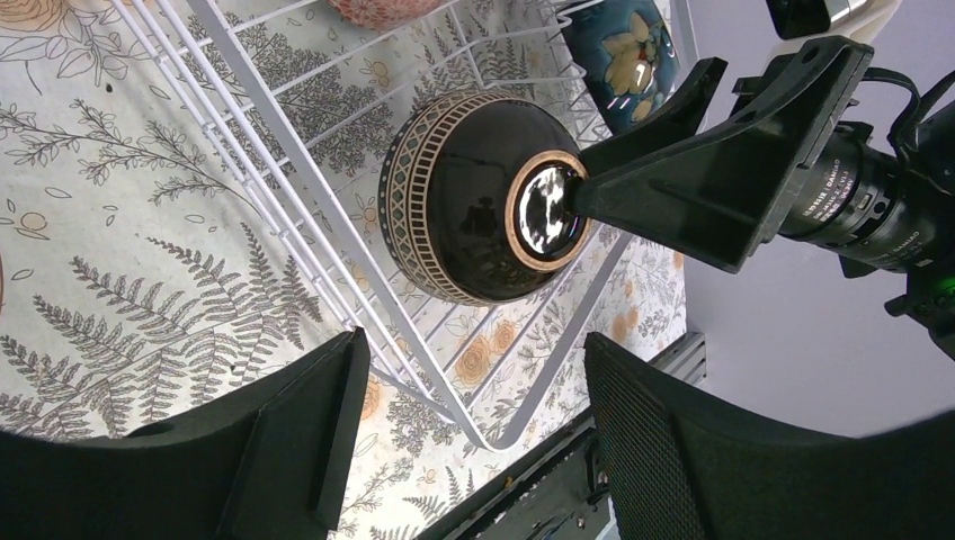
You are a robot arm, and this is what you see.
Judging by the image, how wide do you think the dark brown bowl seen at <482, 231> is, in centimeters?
8 cm.
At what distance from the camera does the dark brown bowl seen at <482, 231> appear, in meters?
0.20 m.
